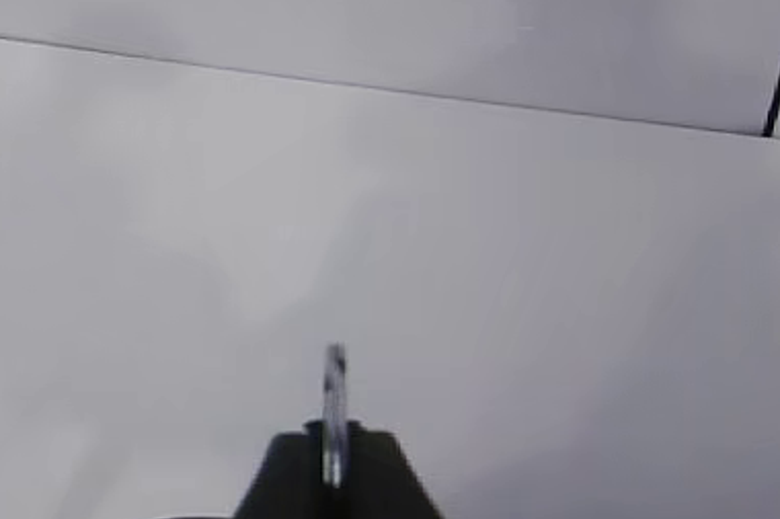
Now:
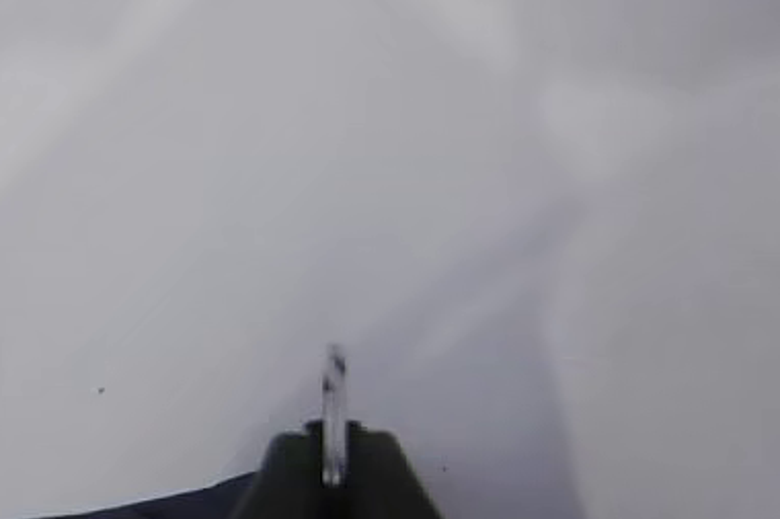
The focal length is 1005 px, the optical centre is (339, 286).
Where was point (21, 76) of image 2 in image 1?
[138, 286]
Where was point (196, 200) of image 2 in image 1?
[280, 400]
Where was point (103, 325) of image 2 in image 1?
[189, 493]
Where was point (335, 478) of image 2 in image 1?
on the gripper
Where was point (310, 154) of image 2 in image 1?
[380, 376]
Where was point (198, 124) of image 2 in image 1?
[288, 341]
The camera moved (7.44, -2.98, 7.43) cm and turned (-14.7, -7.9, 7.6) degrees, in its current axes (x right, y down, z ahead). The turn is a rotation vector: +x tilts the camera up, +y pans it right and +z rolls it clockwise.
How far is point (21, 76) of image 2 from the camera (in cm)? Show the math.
Match in image 1: (138, 286)
Lens distortion: small
Without the rotation = (138, 286) rotated by (14.7, 7.9, -7.6) degrees = (260, 43)
Parallax in x = 260 − 21 = 239 px
Pixels from centre = 260 − 339 = -79 px
Depth = (focal length × move right − pixels from centre × move ahead) ÷ parallax = (1005 × 7.44 − (-79) × 7.43) ÷ 239 = (7477.2 − (-586.97)) ÷ 239 = 8064.17 ÷ 239 = 33.7 cm
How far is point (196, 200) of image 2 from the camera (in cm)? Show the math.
Match in image 1: (280, 400)
Lens distortion: small
Without the rotation = (280, 400) rotated by (14.7, 7.9, -7.6) degrees = (418, 139)
Parallax in x = 418 − 196 = 222 px
Pixels from centre = 418 − 339 = 79 px
Depth = (focal length × move right − pixels from centre × move ahead) ÷ parallax = (1005 × 7.44 − 79 × 7.43) ÷ 222 = (7477.2 − 586.97) ÷ 222 = 6890.23 ÷ 222 = 31.0 cm
